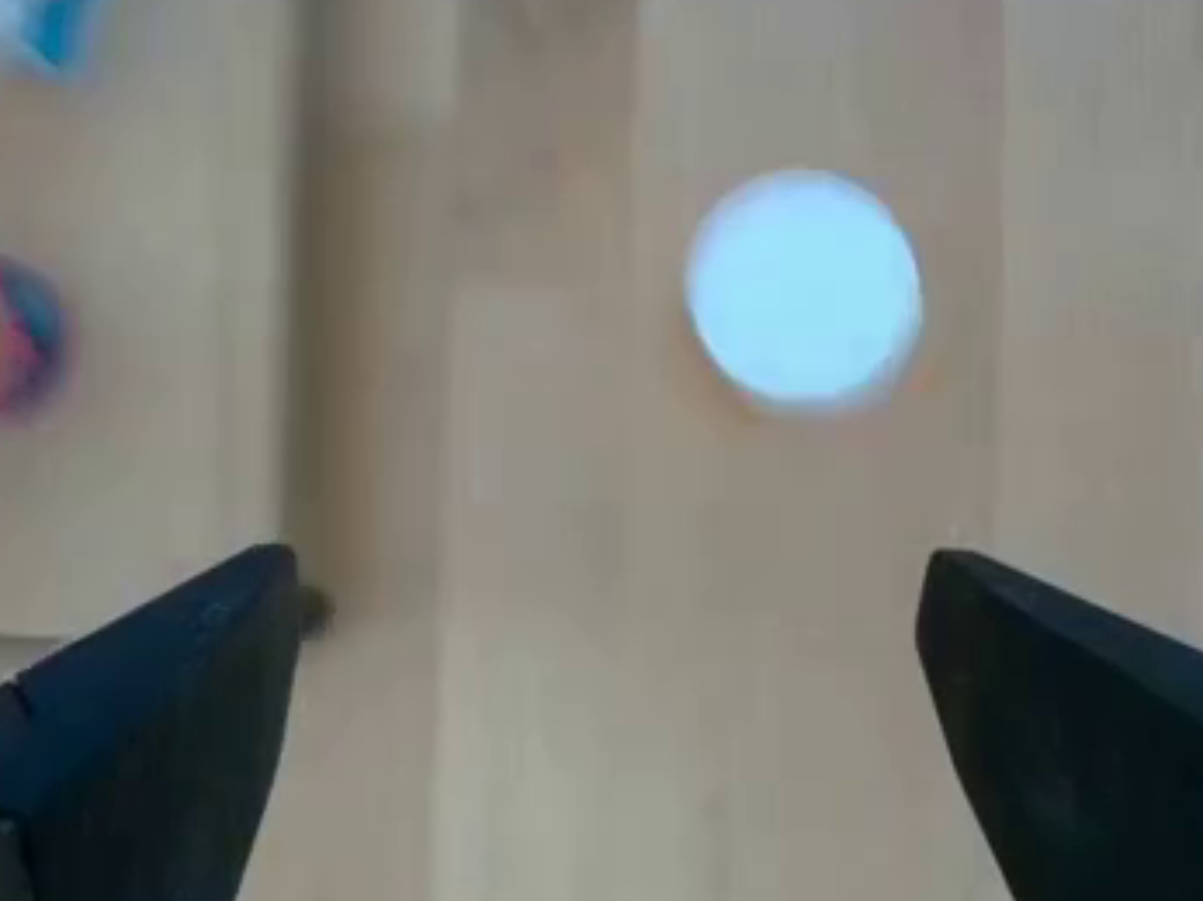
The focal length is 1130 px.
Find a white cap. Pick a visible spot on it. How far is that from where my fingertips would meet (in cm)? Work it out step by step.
Where the fingertips would meet: at (615, 611), depth ~ 11.0 cm
White cap: at (799, 261), depth ~ 22.5 cm
Forward = object depth - fingertip depth = 22.5 - 11.0 = 11.5 cm
Right of the fingertips ~ 4.8 cm
Down from the fingertips ~ -5.0 cm
Total distance = sqrt(forward**2 + right**2 + down**2) = sqrt(11.5**2 + 4.8**2 + (-5.0)**2) = 13.4 cm
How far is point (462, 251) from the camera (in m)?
0.30
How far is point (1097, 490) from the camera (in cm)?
27.7
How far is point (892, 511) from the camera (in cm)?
28.3
